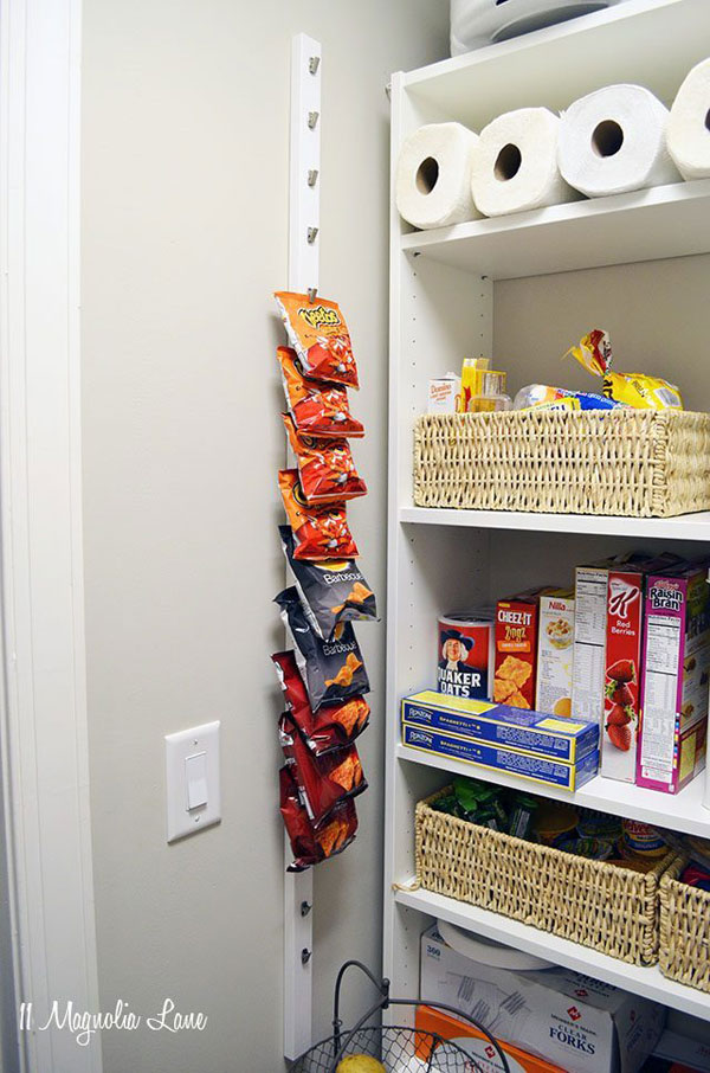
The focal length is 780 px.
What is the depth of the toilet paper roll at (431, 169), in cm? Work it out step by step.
Opposite edges: (434, 123), (434, 229)
Physical size ≈ 14.5 cm
Size in pixels = 229 - 123 = 106 px
Distance = focal length * physical size / size in pixels = 780 * 14.5 / 106 = 106.7 cm
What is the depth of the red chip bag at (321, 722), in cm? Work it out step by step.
Opposite edges: (285, 651), (345, 747)
Physical size ≈ 14.9 cm
Size in pixels = sqrt((345 - 285)^2 + (747 - 651)^2) = 113 px
Distance = focal length * physical size / size in pixels = 780 * 14.9 / 113 = 102.8 cm
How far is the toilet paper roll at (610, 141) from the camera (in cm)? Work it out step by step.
Opposite edges: (559, 173), (677, 173)
Physical size ≈ 13.8 cm
Size in pixels = 677 - 559 = 118 px
Distance = focal length * physical size / size in pixels = 780 * 13.8 / 118 = 91.2 cm
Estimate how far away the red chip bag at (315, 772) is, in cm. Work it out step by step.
Opposite edges: (284, 713), (327, 816)
Physical size ≈ 14.8 cm
Size in pixels = sqrt((327 - 284)^2 + (816 - 713)^2) = 112 px
Distance = focal length * physical size / size in pixels = 780 * 14.8 / 112 = 103.1 cm
